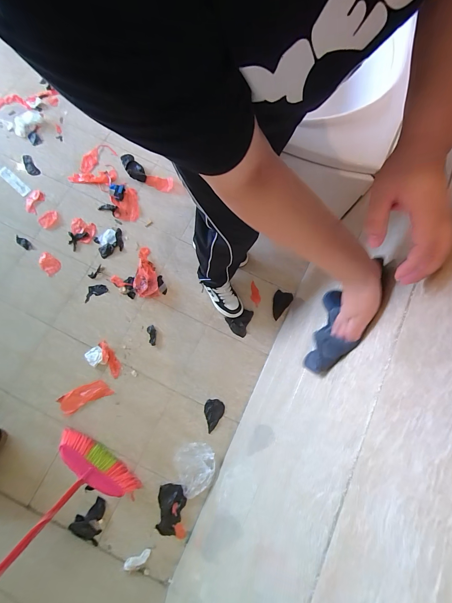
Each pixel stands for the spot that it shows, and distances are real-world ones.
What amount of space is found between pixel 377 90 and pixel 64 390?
157.3 centimetres

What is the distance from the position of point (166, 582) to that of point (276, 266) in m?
1.384

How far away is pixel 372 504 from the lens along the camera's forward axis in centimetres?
25.8

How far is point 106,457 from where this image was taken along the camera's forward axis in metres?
1.171

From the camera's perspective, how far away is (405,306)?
13.31 inches

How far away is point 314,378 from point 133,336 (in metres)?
0.886

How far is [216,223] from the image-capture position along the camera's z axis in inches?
25.63

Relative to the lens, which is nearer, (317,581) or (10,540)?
(317,581)

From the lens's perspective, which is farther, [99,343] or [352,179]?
[99,343]

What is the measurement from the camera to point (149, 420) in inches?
46.04

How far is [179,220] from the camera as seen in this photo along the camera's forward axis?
1280 mm

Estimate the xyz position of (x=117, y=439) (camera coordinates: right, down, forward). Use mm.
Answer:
(-455, 577, 1190)

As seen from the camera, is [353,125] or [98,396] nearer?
[353,125]

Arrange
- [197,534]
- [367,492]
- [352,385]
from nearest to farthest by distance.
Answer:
1. [367,492]
2. [352,385]
3. [197,534]

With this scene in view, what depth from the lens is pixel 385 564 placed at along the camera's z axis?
0.220 meters

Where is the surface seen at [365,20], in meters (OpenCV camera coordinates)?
(0.112, -0.226, 0.203)

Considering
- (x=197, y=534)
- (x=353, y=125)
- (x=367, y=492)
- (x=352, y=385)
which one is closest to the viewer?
(x=367, y=492)

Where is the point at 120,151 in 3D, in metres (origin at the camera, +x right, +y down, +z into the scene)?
(-0.546, -0.782, 1.392)

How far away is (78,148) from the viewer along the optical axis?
142.4cm

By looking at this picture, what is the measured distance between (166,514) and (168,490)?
0.306 feet

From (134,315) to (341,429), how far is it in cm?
102.1

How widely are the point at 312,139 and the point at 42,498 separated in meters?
1.777

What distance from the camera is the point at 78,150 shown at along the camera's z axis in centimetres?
142.4
